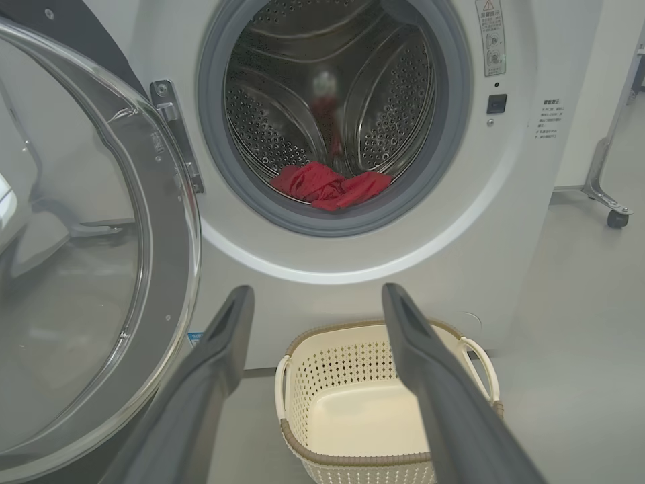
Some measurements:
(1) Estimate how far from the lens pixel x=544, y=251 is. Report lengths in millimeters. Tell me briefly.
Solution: Along the camera's viewing axis, pixel x=544, y=251 is 972 millimeters out.
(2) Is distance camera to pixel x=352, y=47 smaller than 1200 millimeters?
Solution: yes
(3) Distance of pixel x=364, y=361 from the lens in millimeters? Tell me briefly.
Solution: Looking through the camera, pixel x=364, y=361 is about 590 millimeters away.
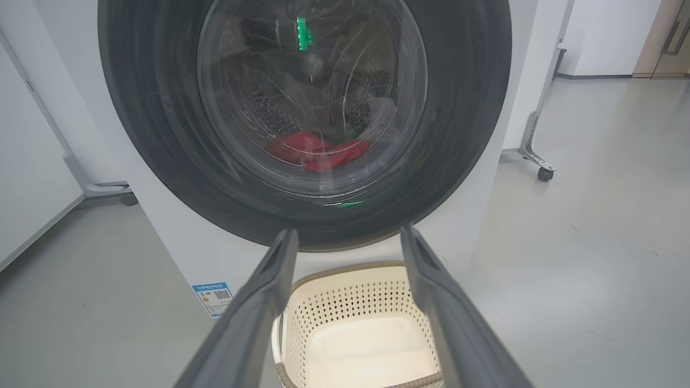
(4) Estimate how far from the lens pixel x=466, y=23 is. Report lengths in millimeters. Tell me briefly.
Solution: Along the camera's viewing axis, pixel x=466, y=23 is 292 millimeters out.
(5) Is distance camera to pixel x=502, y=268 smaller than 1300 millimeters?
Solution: yes
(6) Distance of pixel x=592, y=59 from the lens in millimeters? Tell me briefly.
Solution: Looking through the camera, pixel x=592, y=59 is about 2450 millimeters away.
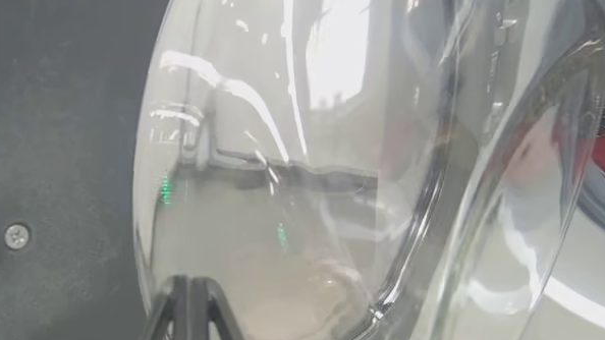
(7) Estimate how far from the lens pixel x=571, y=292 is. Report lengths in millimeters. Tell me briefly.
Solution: Along the camera's viewing axis, pixel x=571, y=292 is 533 millimeters out.
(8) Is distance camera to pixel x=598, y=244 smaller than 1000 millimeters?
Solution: yes
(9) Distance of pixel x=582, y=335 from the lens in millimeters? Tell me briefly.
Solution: Looking through the camera, pixel x=582, y=335 is about 539 millimeters away.
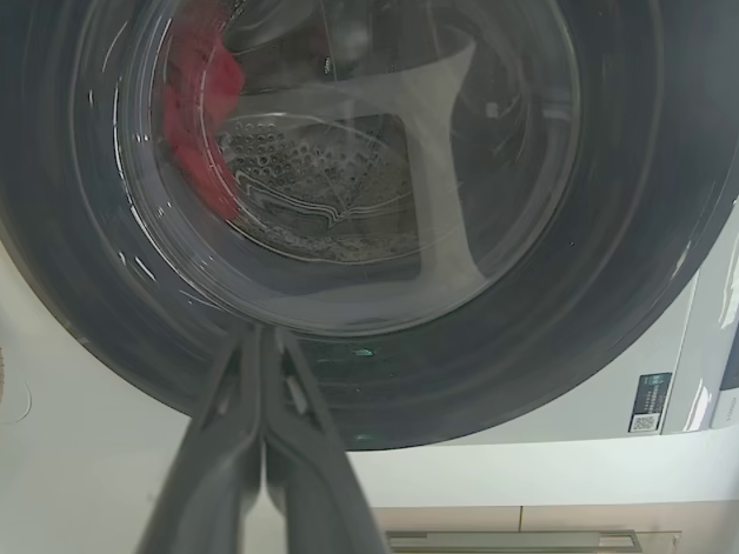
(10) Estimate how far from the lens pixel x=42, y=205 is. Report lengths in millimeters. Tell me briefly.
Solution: Along the camera's viewing axis, pixel x=42, y=205 is 359 millimeters out.
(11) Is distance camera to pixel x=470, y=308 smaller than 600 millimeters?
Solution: yes
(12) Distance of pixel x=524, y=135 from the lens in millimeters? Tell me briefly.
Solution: Looking through the camera, pixel x=524, y=135 is about 405 millimeters away.
